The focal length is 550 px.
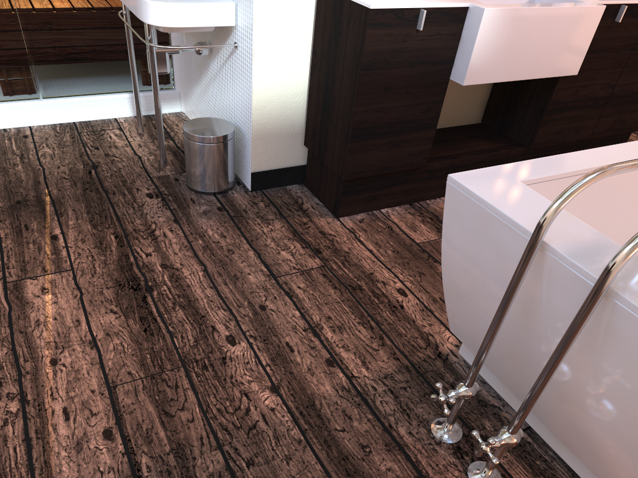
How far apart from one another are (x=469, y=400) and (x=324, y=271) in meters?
0.71

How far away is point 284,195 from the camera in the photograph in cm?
250

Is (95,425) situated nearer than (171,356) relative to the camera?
Yes

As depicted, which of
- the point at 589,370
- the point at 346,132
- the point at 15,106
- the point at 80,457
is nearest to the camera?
the point at 589,370

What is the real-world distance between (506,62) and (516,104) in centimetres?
60

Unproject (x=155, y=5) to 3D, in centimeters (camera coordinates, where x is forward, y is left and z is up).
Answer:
(203, 60, 94)

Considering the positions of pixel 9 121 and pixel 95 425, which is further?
pixel 9 121

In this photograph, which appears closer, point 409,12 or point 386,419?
point 386,419

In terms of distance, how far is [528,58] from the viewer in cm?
215

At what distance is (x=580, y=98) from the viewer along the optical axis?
257 centimetres

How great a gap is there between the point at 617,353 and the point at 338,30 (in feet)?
4.87

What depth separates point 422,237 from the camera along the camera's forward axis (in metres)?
2.31

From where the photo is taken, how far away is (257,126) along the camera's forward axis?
231 cm

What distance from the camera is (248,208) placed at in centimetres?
237

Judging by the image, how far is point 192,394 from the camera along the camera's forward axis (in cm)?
155

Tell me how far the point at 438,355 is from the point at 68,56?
2.34 meters

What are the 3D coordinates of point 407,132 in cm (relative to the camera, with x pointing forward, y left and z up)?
(221, -35, 52)

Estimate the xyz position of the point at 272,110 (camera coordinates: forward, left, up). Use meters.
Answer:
(2.29, 0.19, 0.63)

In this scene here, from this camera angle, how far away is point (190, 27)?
2.10 meters

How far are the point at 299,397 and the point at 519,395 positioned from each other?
604mm

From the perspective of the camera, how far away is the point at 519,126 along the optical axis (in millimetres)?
2671

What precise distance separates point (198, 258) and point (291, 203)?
56 cm

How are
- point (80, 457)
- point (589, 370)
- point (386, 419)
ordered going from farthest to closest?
point (386, 419)
point (80, 457)
point (589, 370)
